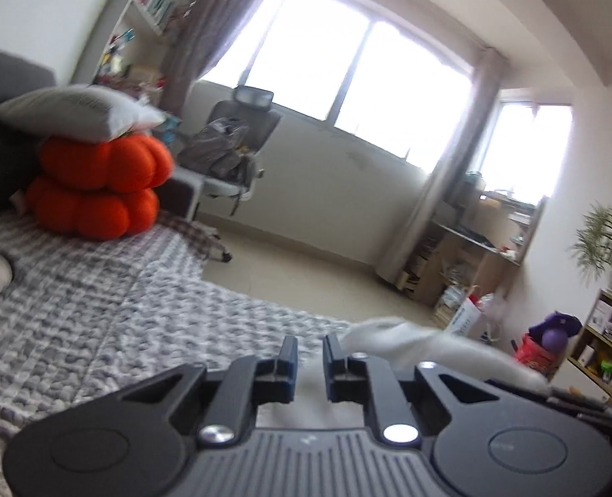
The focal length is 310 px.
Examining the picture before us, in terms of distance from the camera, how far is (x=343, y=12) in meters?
2.093

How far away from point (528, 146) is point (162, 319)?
296.4 cm

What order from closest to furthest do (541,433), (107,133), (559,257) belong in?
(541,433), (107,133), (559,257)

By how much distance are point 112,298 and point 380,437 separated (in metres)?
0.487

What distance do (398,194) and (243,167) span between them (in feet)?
4.830

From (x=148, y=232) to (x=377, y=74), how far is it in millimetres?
2365

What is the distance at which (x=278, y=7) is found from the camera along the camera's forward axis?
1.973m

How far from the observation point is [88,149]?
0.523 meters

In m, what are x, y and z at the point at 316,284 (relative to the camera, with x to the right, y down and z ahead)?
(0.073, 0.237, 2.099)

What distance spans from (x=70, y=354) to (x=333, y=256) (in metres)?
2.468

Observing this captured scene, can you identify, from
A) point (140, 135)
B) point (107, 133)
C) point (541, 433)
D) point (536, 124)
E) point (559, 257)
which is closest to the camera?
point (541, 433)

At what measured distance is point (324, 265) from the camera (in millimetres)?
2538

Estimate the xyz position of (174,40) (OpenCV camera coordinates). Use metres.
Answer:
(-0.907, -1.467, 1.702)

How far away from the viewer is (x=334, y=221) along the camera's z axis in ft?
8.565

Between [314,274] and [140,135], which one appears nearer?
[140,135]

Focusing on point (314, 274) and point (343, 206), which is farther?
point (343, 206)

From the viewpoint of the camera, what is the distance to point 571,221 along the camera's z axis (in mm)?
1513

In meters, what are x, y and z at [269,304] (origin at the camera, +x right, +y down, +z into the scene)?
(-0.070, 0.108, 0.602)

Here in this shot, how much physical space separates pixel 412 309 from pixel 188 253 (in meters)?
1.984

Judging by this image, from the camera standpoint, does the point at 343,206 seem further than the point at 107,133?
Yes

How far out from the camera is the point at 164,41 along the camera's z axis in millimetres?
1663

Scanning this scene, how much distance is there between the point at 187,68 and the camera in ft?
6.032

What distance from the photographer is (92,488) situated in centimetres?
3.5
